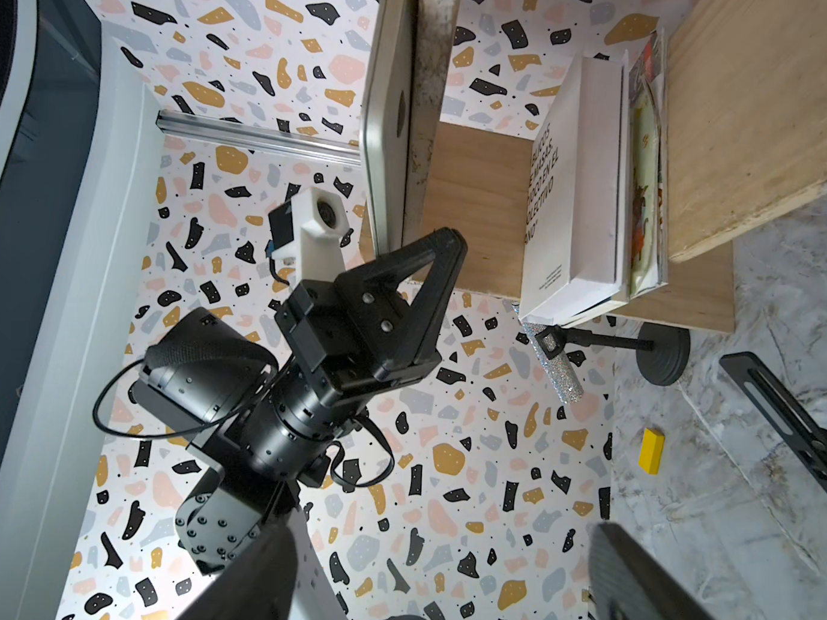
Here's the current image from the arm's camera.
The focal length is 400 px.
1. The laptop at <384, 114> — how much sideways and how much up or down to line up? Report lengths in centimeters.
Left 2.4cm, then up 8.3cm
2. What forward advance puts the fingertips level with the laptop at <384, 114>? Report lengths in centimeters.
10.6cm
